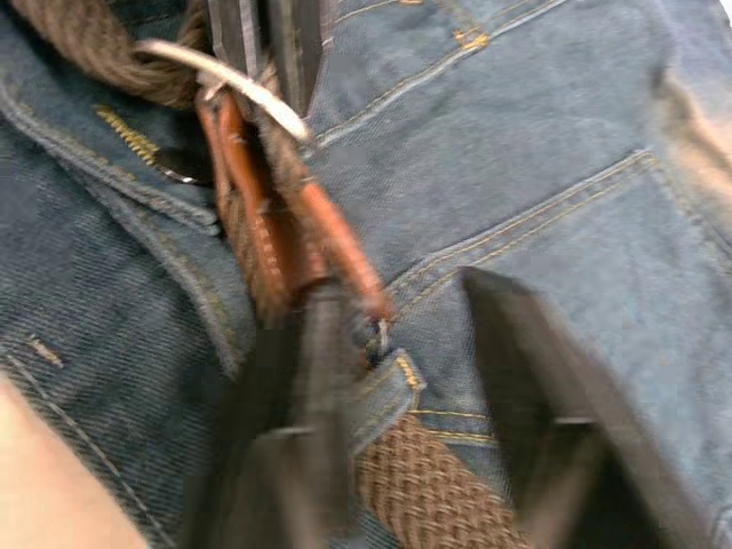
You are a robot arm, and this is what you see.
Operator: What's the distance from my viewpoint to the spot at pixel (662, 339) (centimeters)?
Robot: 19.5 cm
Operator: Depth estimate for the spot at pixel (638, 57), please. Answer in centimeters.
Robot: 25.1 cm
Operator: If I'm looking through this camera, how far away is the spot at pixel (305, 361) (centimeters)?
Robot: 6.7 cm
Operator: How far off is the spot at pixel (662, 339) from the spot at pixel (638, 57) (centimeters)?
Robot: 16.4 cm
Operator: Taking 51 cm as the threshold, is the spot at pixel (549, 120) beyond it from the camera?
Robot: no
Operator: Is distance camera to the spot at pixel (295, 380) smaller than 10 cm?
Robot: yes
